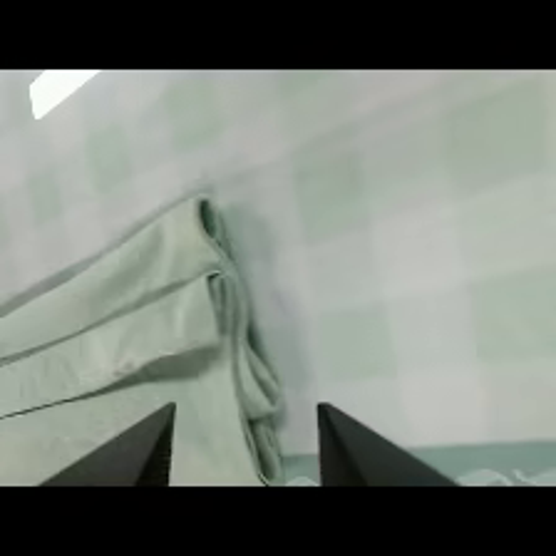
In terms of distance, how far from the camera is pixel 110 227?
0.408 m

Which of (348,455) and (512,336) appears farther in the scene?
(512,336)

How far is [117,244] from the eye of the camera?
40.7 centimetres

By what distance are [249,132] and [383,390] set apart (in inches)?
6.45

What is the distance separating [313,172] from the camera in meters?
0.308

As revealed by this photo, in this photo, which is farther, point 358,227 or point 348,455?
point 358,227

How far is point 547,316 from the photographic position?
25.5 centimetres

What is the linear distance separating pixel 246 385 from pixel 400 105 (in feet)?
0.608

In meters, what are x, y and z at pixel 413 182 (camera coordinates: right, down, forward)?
(0.084, -0.062, 0.278)

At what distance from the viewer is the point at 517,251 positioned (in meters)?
0.256

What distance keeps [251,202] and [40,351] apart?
0.816 ft

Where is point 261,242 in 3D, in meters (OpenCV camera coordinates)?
(0.012, -0.039, 0.335)

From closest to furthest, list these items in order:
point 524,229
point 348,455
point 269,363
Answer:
point 348,455, point 524,229, point 269,363

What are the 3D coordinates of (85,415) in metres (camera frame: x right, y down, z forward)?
(-0.126, 0.087, 0.461)

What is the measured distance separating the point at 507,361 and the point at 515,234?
2.33 inches

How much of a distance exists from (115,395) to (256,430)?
0.427 ft

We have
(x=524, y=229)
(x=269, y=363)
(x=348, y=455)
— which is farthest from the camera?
(x=269, y=363)

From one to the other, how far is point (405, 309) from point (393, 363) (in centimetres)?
3.1

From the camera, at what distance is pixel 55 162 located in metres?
0.432

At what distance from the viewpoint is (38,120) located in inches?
17.11

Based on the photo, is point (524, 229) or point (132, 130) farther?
point (132, 130)

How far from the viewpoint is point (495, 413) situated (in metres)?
0.275

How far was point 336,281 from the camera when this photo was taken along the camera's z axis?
31.2 cm
